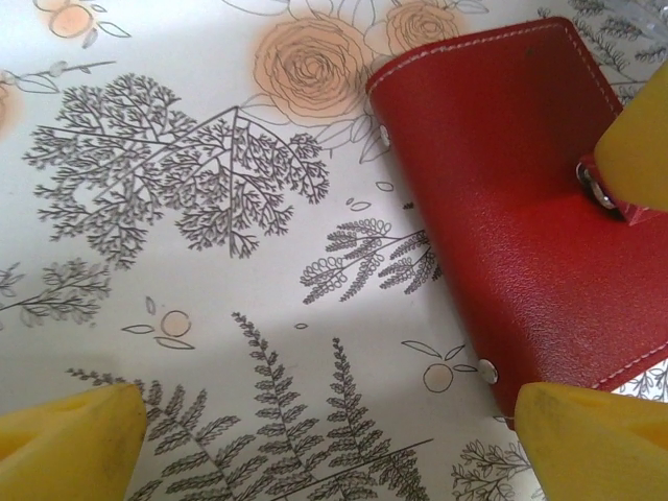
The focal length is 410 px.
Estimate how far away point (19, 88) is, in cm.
12.0
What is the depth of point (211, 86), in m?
0.13
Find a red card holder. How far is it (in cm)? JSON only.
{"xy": [491, 115], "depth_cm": 11.4}
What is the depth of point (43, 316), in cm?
10.6
